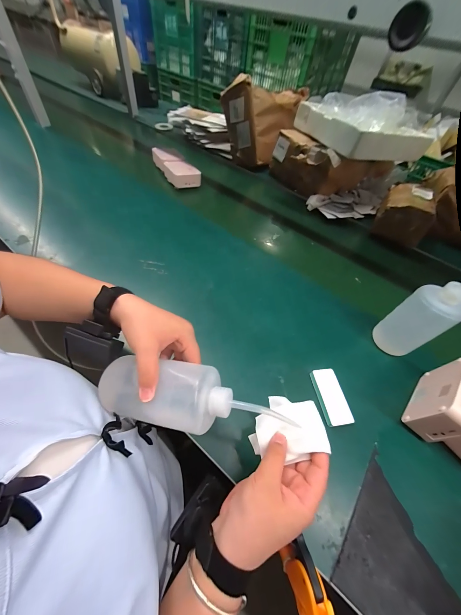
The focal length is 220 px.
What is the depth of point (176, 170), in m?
0.825
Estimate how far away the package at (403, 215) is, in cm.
73.0
